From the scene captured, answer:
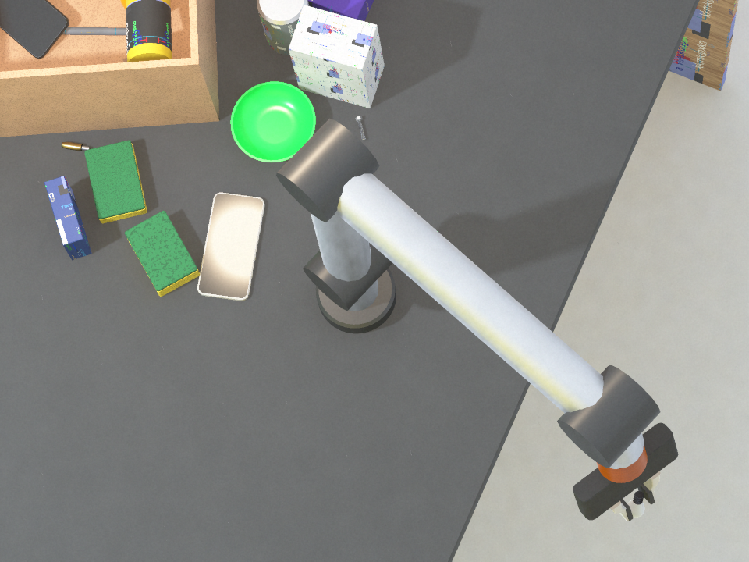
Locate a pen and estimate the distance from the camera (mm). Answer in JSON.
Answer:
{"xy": [95, 31], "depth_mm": 3754}

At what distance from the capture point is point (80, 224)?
3.655 m

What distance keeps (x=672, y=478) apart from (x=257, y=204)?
100.0cm

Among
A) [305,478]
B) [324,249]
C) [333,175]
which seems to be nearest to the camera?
[333,175]

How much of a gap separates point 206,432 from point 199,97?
1.420 ft

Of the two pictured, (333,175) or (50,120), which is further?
(50,120)

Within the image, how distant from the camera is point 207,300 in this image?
365.6 centimetres

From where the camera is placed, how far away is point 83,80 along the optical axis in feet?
11.632

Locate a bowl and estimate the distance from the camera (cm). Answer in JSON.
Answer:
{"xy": [272, 121], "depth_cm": 371.2}

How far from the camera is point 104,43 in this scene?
3759 mm

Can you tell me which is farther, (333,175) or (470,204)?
(470,204)

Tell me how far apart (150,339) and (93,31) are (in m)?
0.433

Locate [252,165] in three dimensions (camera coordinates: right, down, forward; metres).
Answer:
(-0.162, -0.152, 3.702)

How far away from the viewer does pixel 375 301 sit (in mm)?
3604

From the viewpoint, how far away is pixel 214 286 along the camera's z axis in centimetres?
365.2

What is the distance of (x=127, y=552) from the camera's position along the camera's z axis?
3.572 m

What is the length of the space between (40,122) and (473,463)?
72.8cm

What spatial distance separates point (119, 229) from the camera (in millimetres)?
3690

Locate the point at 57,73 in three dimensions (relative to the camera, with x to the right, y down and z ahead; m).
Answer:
(-0.399, -0.261, 3.519)
